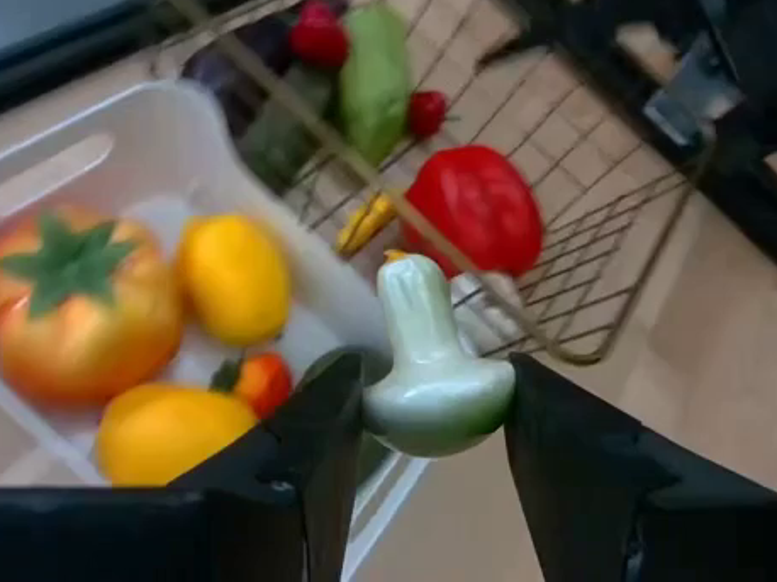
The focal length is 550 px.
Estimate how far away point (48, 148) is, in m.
0.213
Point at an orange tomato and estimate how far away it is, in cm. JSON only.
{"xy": [72, 296], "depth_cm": 20.2}
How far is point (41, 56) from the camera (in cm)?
29.2
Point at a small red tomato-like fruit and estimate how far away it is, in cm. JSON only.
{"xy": [318, 38], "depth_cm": 33.2}
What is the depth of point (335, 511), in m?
0.076
